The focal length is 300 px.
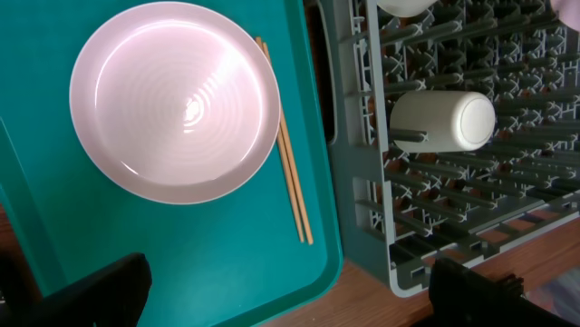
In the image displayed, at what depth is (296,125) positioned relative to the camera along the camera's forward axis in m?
0.342

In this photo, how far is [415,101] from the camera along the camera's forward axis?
0.326 m

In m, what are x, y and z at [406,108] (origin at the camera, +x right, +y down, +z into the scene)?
(0.130, -0.063, 0.332)

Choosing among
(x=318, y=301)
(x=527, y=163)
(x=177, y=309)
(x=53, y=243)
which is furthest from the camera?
(x=527, y=163)

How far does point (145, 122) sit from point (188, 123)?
0.130 ft

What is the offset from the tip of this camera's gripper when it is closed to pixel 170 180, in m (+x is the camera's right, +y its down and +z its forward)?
(-0.120, -0.018, 0.200)

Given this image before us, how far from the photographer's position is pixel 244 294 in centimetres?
34.8

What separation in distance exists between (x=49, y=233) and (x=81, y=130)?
0.341 feet

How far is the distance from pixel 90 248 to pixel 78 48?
7.28 inches

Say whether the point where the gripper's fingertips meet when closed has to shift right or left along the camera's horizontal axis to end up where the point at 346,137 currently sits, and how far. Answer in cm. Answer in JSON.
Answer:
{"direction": "right", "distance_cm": 6.0}

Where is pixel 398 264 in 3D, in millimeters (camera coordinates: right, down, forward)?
(124, 116, 340)

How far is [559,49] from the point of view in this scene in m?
0.450

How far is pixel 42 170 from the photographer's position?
260 millimetres

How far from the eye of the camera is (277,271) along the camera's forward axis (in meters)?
0.360

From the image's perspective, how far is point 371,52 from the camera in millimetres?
252

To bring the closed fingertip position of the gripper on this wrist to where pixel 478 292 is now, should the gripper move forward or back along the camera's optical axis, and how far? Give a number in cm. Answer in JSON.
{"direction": "back", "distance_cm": 2.3}

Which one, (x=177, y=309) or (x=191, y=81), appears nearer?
(x=191, y=81)

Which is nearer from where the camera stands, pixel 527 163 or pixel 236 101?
pixel 236 101

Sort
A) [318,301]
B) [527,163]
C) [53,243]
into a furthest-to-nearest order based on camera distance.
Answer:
[527,163] → [318,301] → [53,243]

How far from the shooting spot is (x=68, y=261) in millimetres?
277

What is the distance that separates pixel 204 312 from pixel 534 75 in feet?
1.876

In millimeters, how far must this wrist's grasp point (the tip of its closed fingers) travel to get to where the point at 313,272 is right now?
303

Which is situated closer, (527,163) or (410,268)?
(410,268)

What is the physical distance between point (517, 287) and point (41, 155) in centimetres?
72.3

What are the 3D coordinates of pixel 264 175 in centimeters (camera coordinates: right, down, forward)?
(-3.1, 1.2, 33.6)

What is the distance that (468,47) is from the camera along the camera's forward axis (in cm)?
39.8

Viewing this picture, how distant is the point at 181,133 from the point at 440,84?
0.322m
